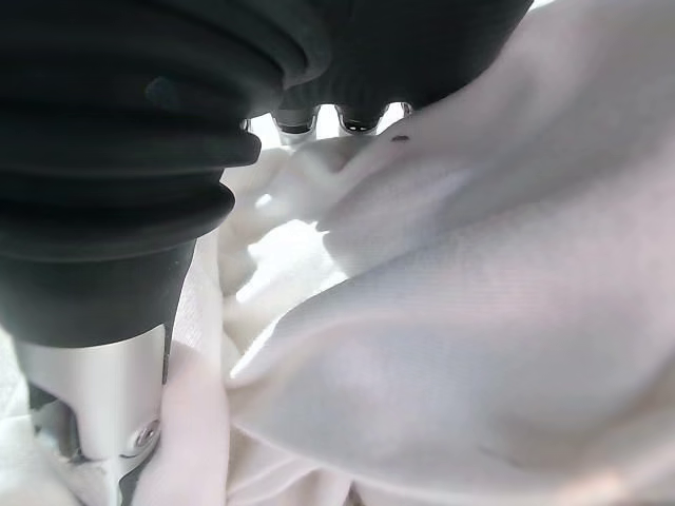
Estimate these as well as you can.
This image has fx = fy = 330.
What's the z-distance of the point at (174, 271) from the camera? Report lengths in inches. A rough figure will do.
3 in
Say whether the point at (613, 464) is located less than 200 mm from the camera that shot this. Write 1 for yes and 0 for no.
1
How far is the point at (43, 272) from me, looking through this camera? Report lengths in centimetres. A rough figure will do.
6 cm
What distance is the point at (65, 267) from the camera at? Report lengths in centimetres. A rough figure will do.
6 cm
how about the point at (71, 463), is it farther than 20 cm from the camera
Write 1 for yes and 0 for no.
0
